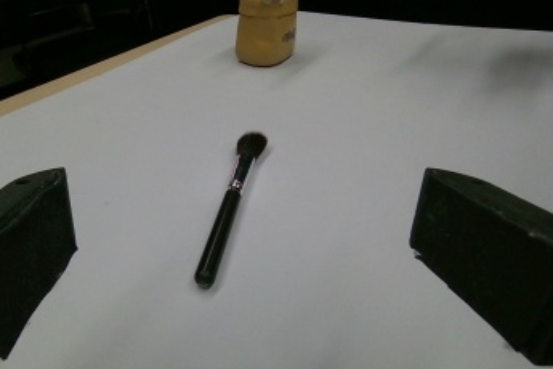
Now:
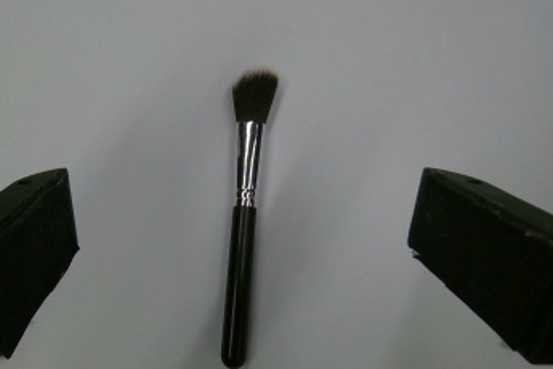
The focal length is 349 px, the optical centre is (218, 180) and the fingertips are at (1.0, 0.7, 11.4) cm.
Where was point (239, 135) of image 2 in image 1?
[238, 159]
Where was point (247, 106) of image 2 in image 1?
[245, 145]
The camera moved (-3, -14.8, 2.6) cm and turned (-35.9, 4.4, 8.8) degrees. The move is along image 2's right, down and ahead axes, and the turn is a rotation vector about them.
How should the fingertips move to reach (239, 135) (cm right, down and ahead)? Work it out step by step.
Same point in image 1: (238, 159)
Lens distortion: small
With the camera's turn undone = (238, 159) rotated by (35.9, -4.4, -8.8) degrees = (187, -107)
Shift in y = -107 - 135 = -242 px
Pixels from centre = -107 - 180 = -287 px
Depth = (focal length · move down - pixels from centre · move ahead) / shift = (349 · (-14.8) - (-287) · 2.6) / (-242) = (-5165.2 - (-746.2)) / (-242) = -4419 / (-242) = 18.3 cm
Right of the camera = (x - centre x) · depth / focal length = (239 - 218) · 18.3 / 349 = 1.1 cm
Down from the camera = (y - centre y) · depth / focal length = (135 - 180) · 18.3 / 349 = -2.4 cm
From the fingertips = (right, down, depth) - fingertips = (1.1, -2.4, 18.3) - (1.0, 0.7, 11.4) = (0.1, -3.1, 6.9) cm
If I closed now, would that point be between the fingertips? no
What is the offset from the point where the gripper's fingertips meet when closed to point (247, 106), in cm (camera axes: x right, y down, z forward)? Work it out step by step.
Same point in image 1: (245, 145)
Lens distortion: small
With the camera's turn undone = (245, 145) rotated by (35.9, -4.4, -8.8) degrees = (193, -132)
Shift in y = -132 - 106 = -238 px
Pixels from centre = -132 - 180 = -312 px
Depth = (focal length · move down - pixels from centre · move ahead) / shift = (349 · (-14.8) - (-312) · 2.6) / (-238) = (-5165.2 - (-811.2)) / (-238) = -4354 / (-238) = 18.3 cm
Right of the camera = (x - centre x) · depth / focal length = (247 - 218) · 18.3 / 349 = 1.5 cm
Down from the camera = (y - centre y) · depth / focal length = (106 - 180) · 18.3 / 349 = -3.9 cm
From the fingertips = (right, down, depth) - fingertips = (1.5, -3.9, 18.3) - (1.0, 0.7, 11.4) = (0.5, -4.6, 6.9) cm
If I closed now, would that point be between the fingertips? no
